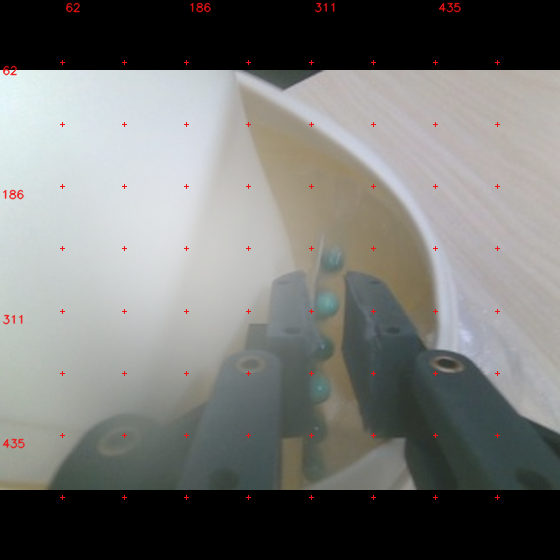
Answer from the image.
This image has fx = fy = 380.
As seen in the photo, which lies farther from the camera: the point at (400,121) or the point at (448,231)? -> the point at (400,121)
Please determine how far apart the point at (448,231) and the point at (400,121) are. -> 0.125 m
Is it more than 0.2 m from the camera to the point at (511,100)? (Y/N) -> Y
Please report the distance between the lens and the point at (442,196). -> 0.281 m
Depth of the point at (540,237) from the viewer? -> 0.247 m
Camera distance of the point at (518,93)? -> 0.314 m
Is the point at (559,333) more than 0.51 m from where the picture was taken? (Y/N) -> N
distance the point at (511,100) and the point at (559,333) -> 0.210 m
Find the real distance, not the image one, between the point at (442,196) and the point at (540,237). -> 0.071 m
